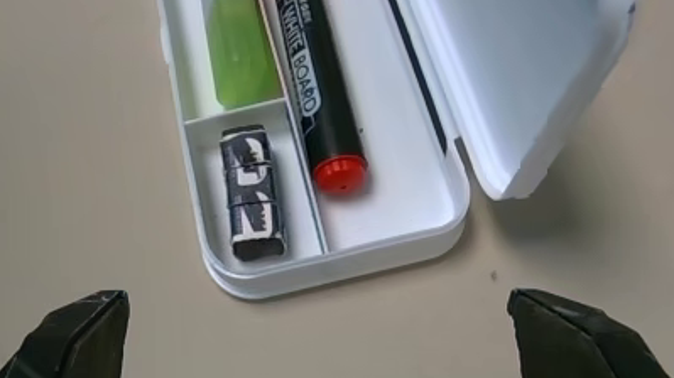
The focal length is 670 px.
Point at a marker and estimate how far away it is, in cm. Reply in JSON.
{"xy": [331, 132], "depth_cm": 21.3}
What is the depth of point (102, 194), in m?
0.231
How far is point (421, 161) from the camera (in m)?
0.220
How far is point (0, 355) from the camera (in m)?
0.212
